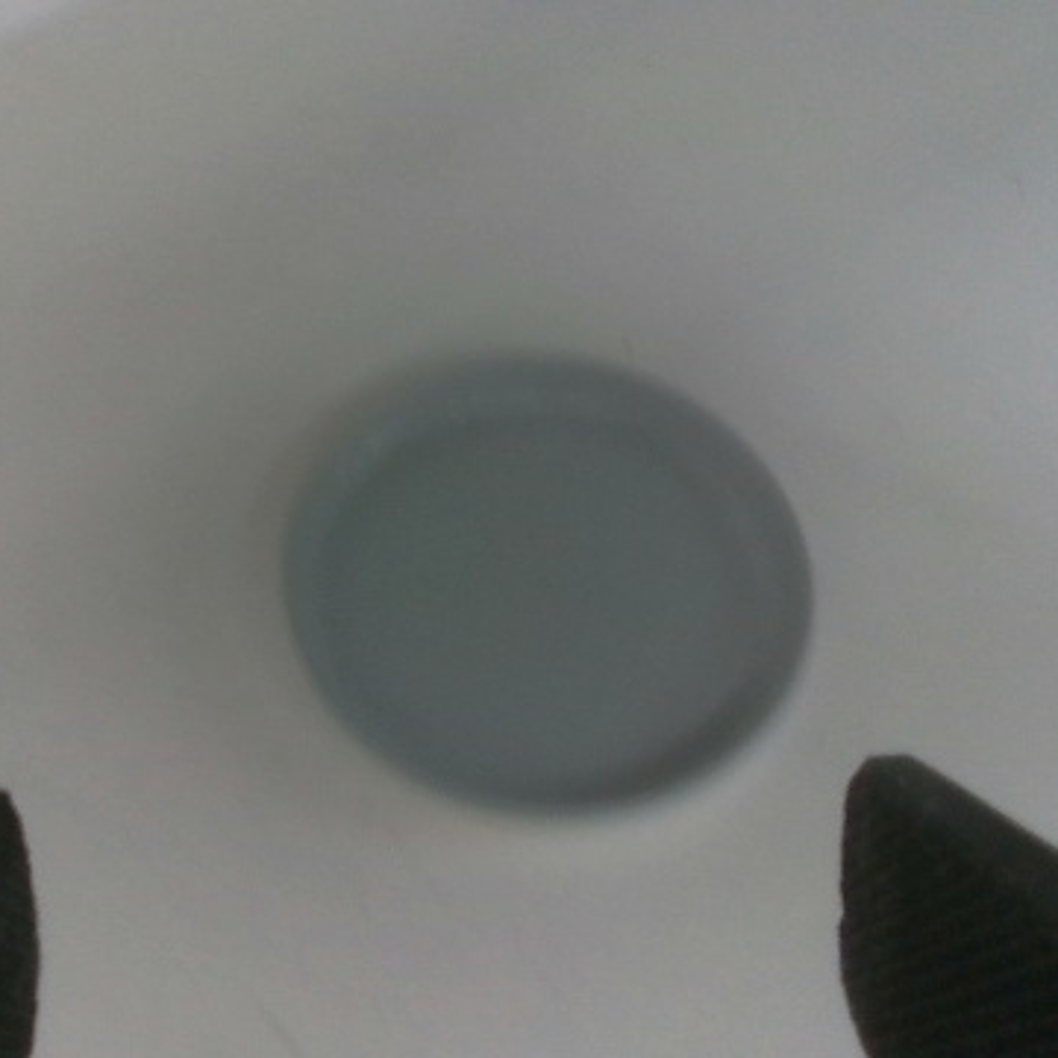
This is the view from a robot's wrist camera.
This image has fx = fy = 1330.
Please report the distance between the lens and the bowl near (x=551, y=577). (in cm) The camera is 47.0 centimeters from the bowl near (x=551, y=577).
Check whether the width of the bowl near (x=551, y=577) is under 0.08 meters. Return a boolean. False
